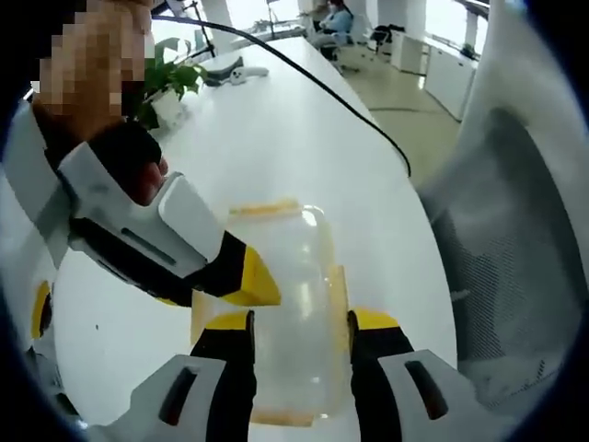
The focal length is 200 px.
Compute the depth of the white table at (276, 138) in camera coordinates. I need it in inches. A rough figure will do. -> It's about 13 in away.
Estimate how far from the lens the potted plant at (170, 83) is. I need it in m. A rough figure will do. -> The camera is 0.34 m from the potted plant at (170, 83).
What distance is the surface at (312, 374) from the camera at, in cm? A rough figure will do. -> Its depth is about 15 cm.
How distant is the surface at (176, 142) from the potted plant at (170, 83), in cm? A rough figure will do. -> About 19 cm.
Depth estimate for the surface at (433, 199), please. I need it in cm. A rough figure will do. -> 22 cm from the camera.
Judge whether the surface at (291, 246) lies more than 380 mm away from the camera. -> no
